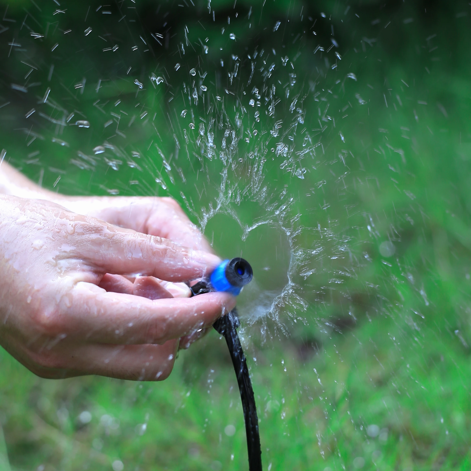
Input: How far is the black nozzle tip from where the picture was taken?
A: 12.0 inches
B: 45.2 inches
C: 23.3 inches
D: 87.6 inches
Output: A
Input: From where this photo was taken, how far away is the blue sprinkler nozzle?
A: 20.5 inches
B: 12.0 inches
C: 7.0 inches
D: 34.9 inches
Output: B
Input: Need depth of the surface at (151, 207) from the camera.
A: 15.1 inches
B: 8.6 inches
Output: A
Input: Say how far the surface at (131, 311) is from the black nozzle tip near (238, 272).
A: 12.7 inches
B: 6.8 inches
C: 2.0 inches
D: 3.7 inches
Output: C
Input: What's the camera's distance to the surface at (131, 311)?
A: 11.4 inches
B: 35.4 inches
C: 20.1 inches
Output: A
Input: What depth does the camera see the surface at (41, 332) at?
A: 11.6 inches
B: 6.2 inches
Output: A
